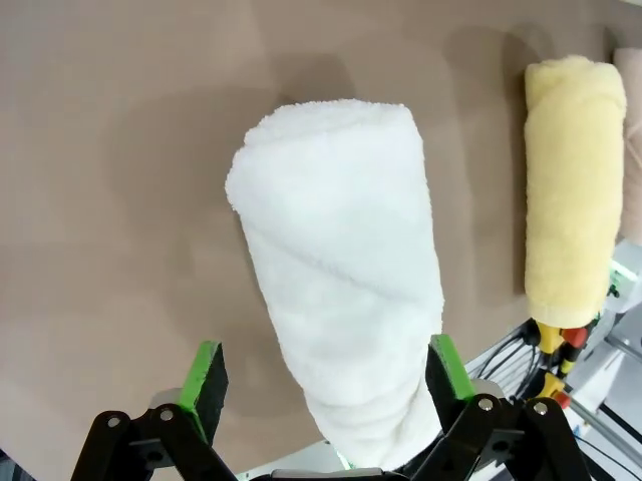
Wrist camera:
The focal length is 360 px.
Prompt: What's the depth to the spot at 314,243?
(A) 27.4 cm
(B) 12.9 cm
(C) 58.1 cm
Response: (B)

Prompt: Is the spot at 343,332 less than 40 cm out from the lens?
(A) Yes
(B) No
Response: (A)

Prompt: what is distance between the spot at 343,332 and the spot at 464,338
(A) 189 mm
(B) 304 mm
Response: (A)

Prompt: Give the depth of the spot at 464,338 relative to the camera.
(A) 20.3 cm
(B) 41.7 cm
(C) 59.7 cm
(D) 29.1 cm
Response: (D)

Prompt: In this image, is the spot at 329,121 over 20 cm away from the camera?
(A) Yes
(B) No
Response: (B)

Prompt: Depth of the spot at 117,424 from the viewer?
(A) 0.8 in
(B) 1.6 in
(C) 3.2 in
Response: (C)

